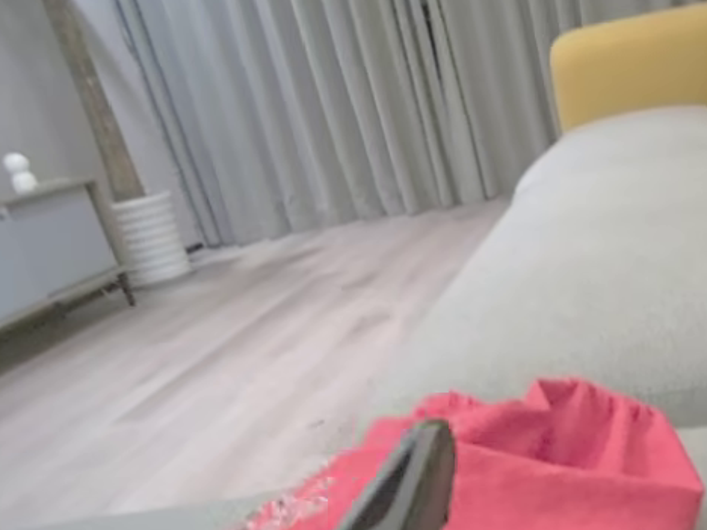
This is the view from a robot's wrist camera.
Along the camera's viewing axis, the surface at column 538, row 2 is 11.2 feet out.
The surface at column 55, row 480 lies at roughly 5.4 feet from the camera.
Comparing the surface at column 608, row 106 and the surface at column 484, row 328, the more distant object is the surface at column 608, row 106.
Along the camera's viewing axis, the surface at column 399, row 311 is 7.1 feet out.
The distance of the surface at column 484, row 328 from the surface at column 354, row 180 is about 10.6 feet.
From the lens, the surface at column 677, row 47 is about 8.0 feet away.
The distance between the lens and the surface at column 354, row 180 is 12.8 feet.
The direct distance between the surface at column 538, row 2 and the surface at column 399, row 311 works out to 6.3 feet.
